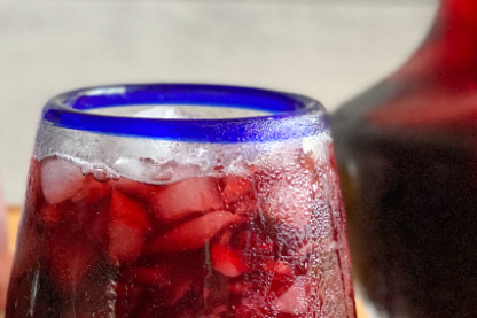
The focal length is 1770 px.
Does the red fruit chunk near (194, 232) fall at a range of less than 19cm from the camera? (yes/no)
no
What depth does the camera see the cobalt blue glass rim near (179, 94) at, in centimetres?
52.4cm
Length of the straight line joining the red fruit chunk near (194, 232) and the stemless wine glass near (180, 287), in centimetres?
1.5cm
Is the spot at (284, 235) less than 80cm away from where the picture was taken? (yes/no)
yes
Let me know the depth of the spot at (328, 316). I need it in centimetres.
49.5cm
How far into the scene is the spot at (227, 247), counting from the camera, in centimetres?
47.5cm
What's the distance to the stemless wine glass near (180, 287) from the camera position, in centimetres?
47.3cm
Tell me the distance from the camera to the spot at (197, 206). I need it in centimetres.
47.3cm
